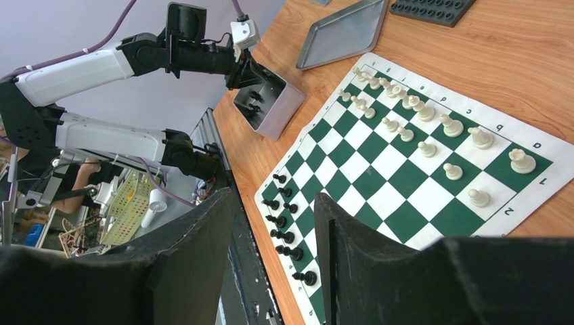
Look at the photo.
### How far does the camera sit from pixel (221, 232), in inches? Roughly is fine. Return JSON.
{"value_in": 5}

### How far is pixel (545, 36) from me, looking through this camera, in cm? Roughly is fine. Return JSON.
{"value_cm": 29}

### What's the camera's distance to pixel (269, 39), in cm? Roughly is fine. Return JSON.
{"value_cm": 81}

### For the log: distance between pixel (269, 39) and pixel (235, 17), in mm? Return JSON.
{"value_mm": 122}

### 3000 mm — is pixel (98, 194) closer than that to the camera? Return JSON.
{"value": true}

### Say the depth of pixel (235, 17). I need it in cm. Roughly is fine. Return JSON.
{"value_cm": 82}

